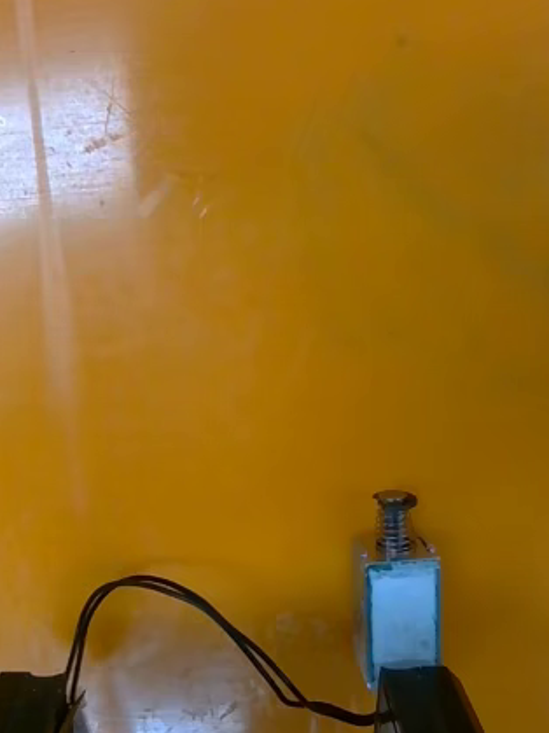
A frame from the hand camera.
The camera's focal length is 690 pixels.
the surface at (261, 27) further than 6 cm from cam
Yep.

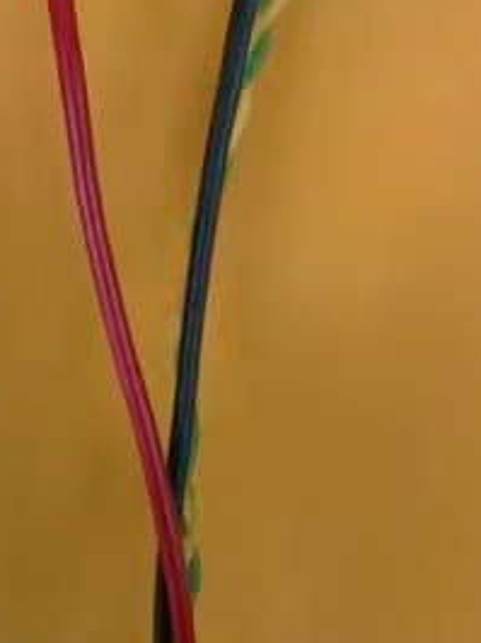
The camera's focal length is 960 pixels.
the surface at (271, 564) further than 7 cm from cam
Yep.

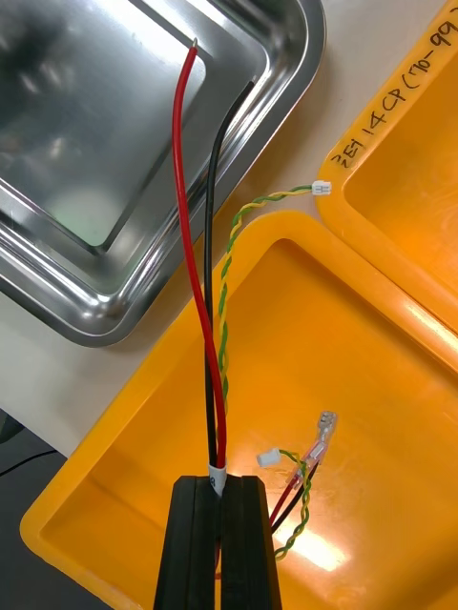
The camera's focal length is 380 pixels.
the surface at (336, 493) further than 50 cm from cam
Nope.

